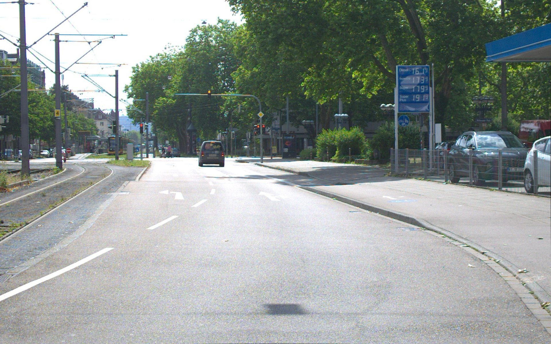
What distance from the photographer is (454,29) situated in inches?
2045

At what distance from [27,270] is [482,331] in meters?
5.79

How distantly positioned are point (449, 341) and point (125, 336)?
2.60 m

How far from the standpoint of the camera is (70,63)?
53.8m

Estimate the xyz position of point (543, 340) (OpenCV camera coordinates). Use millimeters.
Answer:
(2188, 1388, 7975)

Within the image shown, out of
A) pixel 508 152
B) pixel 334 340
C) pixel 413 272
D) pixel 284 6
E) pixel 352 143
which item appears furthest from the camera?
pixel 352 143

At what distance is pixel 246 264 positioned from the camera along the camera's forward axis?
12.4 metres

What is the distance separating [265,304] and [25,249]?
5587mm

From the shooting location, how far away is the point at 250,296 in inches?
392

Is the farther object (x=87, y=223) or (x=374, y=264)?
(x=87, y=223)

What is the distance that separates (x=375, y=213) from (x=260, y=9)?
3285cm

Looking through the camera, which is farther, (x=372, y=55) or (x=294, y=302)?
(x=372, y=55)

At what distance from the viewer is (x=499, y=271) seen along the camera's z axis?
12.0 meters

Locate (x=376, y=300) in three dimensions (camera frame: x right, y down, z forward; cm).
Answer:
(103, 131, 983)

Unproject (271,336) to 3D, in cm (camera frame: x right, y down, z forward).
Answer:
(-2, 136, 804)

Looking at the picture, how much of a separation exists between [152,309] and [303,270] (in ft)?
10.7

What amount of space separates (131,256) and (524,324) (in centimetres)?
622

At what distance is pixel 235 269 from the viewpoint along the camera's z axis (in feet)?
39.1

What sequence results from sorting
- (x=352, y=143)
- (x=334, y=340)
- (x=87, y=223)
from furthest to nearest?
(x=352, y=143)
(x=87, y=223)
(x=334, y=340)

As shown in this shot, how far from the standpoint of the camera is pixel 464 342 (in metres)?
7.84

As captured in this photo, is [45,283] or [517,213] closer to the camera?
[45,283]

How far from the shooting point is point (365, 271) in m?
12.0

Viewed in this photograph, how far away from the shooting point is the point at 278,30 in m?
53.4
